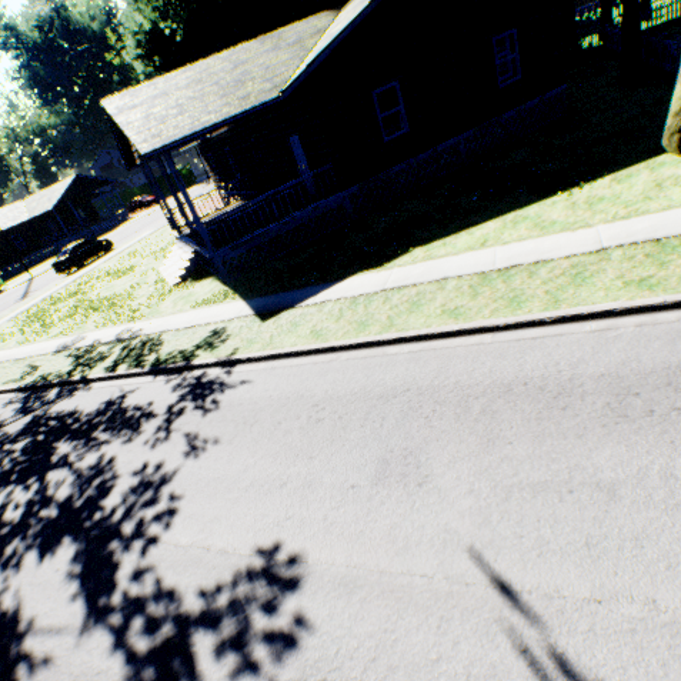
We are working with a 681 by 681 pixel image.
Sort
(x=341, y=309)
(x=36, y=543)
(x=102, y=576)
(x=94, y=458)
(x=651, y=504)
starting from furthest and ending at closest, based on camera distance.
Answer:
(x=341, y=309), (x=94, y=458), (x=36, y=543), (x=102, y=576), (x=651, y=504)

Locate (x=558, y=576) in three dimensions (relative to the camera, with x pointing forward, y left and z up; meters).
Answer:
(3.97, -1.82, -2.00)

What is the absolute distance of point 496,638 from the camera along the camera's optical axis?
144 inches

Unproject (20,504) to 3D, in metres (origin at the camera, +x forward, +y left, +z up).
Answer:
(7.40, 5.69, -2.92)

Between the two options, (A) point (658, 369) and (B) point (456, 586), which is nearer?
(B) point (456, 586)

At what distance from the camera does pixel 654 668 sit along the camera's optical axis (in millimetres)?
3256

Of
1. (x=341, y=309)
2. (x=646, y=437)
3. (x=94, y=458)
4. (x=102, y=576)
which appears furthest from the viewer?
(x=341, y=309)

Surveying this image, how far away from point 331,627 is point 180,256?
54.4 feet

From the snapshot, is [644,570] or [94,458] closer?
[644,570]

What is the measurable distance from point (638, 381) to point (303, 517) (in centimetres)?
423

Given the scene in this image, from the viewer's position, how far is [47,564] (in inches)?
231

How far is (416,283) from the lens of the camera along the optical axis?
9.94 m

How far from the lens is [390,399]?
686 centimetres

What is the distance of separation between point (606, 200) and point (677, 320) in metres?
5.21

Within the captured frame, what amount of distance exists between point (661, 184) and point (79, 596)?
12.9 meters

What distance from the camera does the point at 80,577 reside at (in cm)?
549

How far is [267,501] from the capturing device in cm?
571

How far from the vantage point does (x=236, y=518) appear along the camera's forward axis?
561 centimetres

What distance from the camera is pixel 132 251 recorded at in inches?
1178

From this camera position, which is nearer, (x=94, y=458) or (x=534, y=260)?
(x=94, y=458)

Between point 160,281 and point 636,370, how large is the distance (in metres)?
17.4

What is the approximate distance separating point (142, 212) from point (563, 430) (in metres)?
63.2

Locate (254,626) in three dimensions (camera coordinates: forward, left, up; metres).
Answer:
(4.28, 0.85, -2.82)
